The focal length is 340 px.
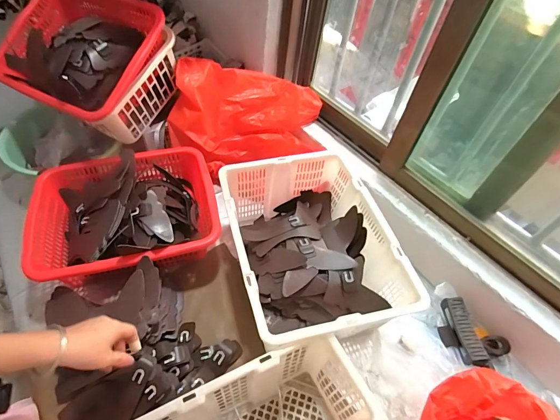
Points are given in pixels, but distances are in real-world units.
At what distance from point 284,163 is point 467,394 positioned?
1.704ft

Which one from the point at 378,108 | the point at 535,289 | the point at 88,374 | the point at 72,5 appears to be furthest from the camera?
the point at 378,108

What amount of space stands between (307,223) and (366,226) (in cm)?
12.6

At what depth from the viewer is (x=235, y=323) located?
27.84 inches

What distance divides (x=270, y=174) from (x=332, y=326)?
0.368m

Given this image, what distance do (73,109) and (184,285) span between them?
457 mm

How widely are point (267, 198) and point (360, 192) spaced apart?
0.224 meters

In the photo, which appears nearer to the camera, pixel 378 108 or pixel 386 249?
pixel 386 249

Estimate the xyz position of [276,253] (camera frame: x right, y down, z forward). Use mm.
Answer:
(-11, 93, 724)

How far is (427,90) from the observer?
695 millimetres

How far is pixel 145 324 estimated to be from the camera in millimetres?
603

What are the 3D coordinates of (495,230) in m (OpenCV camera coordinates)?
(0.425, 0.042, 0.722)

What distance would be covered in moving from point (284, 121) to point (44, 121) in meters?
0.682

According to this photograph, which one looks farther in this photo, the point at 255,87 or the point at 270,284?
the point at 255,87

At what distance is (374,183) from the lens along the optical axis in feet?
2.758

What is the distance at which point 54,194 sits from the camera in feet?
2.439

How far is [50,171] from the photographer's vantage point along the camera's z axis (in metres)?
0.735

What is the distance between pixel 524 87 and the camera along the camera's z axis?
59.7 cm

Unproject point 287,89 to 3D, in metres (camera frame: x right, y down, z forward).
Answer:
(0.015, -0.314, 0.888)

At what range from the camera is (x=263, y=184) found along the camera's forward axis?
2.596ft

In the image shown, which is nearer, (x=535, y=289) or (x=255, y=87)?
(x=535, y=289)

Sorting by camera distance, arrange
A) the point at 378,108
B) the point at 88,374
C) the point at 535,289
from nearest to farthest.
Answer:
the point at 88,374
the point at 535,289
the point at 378,108

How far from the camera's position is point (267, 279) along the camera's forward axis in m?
0.703
